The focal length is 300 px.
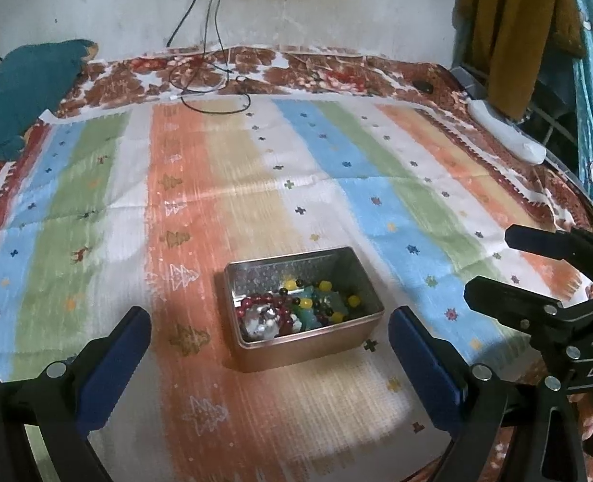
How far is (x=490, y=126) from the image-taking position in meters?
0.913

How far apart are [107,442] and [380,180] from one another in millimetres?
568

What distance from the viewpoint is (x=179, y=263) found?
341 mm

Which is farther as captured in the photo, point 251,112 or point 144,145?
point 251,112

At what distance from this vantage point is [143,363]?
244mm

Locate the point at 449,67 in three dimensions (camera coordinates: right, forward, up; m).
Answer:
(0.819, 1.191, 0.880)

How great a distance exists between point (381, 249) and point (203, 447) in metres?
0.339

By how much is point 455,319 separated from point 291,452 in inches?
10.44

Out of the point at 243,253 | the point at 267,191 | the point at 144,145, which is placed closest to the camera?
the point at 243,253

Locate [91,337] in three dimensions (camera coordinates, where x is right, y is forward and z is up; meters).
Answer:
(-0.215, 0.248, -0.107)

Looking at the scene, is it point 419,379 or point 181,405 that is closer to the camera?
point 419,379

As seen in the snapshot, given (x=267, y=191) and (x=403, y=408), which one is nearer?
(x=403, y=408)

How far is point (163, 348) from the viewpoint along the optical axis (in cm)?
26.0

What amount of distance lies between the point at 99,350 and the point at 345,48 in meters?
1.297

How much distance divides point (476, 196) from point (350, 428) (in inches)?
22.38

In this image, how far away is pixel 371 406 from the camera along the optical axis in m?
0.254

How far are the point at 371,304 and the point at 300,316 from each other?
8.1 centimetres

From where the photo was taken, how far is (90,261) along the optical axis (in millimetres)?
314

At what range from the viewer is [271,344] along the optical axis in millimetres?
235

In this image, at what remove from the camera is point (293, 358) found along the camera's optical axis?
10.71 inches

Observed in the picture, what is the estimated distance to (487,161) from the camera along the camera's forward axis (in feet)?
2.436

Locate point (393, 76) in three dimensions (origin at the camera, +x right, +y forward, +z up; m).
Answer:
(0.410, 1.018, 0.657)

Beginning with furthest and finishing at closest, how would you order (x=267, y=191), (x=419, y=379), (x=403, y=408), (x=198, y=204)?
(x=267, y=191) > (x=198, y=204) > (x=403, y=408) > (x=419, y=379)
